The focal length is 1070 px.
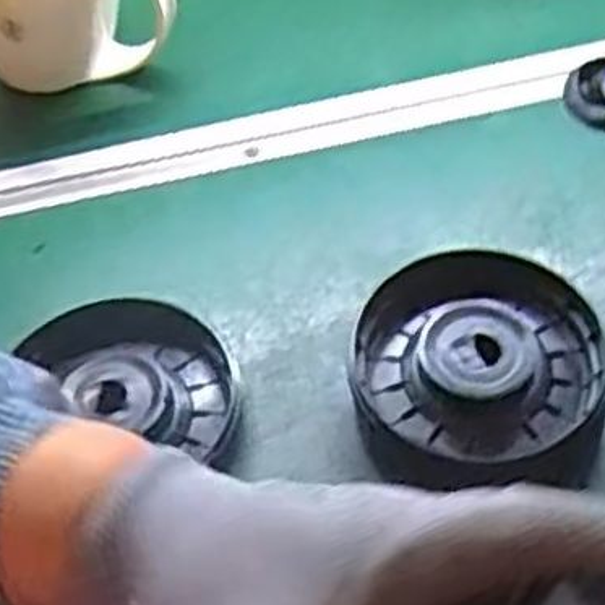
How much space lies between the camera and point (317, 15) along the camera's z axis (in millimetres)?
806

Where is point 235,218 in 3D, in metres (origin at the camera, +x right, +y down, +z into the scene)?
(-0.043, -0.055, 0.700)

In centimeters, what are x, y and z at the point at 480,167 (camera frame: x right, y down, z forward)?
(11.7, -8.8, 69.6)

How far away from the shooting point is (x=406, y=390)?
581mm

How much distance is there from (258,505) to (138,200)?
0.446 m

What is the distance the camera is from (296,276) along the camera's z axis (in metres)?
0.670

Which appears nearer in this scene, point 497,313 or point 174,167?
point 497,313

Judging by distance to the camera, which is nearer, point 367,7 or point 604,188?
point 604,188

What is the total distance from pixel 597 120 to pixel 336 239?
20.0cm

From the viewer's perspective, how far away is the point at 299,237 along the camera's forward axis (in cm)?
68.7

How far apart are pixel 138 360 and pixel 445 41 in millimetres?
358

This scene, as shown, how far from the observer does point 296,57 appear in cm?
79.8

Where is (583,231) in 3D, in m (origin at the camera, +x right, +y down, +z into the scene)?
(0.177, -0.045, 0.665)

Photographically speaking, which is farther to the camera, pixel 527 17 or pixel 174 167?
pixel 527 17

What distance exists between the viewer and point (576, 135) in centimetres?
71.6

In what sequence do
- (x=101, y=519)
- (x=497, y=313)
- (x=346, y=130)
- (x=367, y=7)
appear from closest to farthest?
(x=101, y=519) → (x=497, y=313) → (x=346, y=130) → (x=367, y=7)

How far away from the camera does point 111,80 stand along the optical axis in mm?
762

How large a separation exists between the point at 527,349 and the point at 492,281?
0.055 meters

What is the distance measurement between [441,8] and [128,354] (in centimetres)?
37.7

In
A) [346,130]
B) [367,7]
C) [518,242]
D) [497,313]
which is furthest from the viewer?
[367,7]

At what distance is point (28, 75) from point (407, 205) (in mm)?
285

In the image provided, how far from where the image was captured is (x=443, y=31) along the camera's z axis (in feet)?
2.642

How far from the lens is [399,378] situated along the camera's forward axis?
0.585 meters
